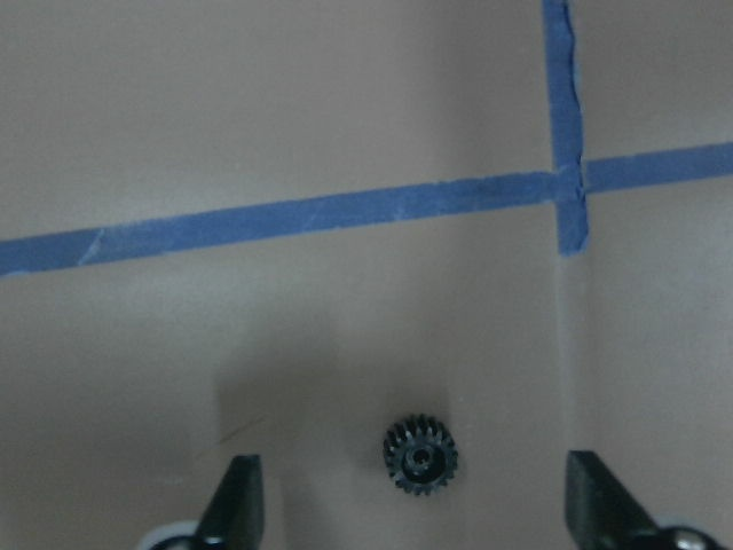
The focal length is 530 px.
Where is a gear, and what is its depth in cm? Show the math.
Position in the image: (420, 455)
Edge pixels: (402, 422), (438, 488)
Apparent size = sqrt((438 - 402)**2 + (488 - 422)**2) = 75 px
Physical size ~ 2.3 cm
Distance = focal length * physical size / apparent size = 530 * 2.3 / 75 = 16.3 cm
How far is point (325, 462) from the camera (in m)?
0.166
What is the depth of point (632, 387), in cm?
17.2
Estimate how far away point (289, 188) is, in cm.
15.3
